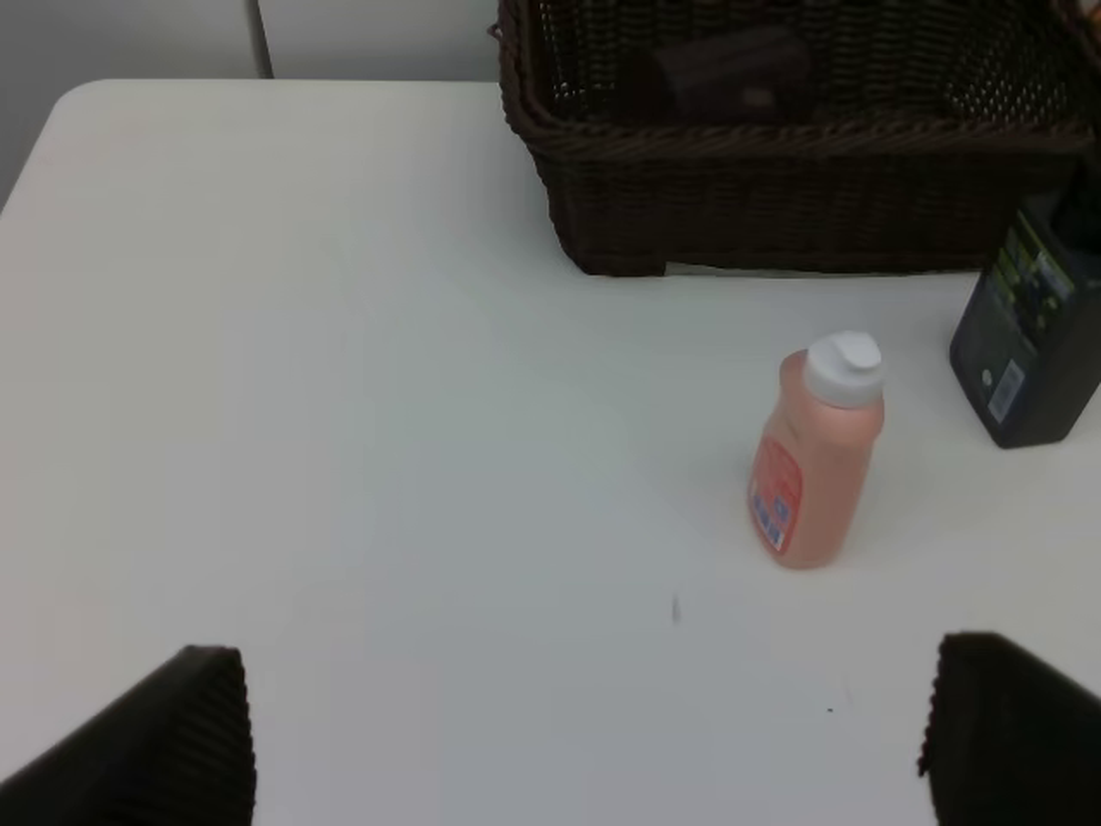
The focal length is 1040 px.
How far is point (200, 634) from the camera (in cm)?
41.8
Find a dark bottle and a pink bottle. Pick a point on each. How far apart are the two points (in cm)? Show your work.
Dark bottle: at (1033, 336), depth ≈ 44.6 cm
Pink bottle: at (818, 455), depth ≈ 38.9 cm
Offset across the image ≈ 11.5 cm
Depth offset = 44.6 − 38.9 = 5.7 cm
Total distance = √(offset across the image² + depth offset²) = √(11.5² + 5.7²) = 12.8 cm
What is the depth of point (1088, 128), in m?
0.47
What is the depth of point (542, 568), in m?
0.44
